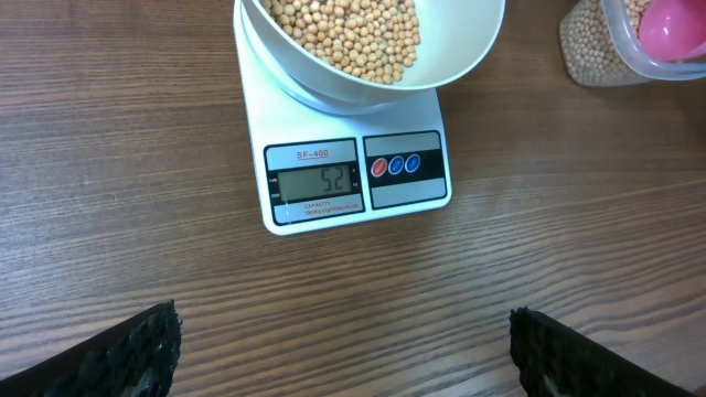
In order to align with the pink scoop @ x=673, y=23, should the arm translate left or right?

Right, that's it.

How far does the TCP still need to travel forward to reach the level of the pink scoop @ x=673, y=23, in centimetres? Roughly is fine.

About 31 centimetres, forward only.

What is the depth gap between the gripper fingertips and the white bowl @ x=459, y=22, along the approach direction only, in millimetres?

Around 203 millimetres to go.

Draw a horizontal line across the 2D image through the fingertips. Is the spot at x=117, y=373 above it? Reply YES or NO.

NO.

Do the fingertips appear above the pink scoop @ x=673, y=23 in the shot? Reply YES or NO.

NO.

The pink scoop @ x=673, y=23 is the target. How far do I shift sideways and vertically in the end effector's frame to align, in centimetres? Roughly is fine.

Go 31 centimetres to the right and 7 centimetres up.

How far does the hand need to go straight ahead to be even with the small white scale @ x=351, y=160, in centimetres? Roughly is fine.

Approx. 18 centimetres.

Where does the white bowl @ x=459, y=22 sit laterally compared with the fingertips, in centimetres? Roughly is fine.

7 centimetres to the right or so.

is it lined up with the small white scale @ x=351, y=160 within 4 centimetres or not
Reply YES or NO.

YES.

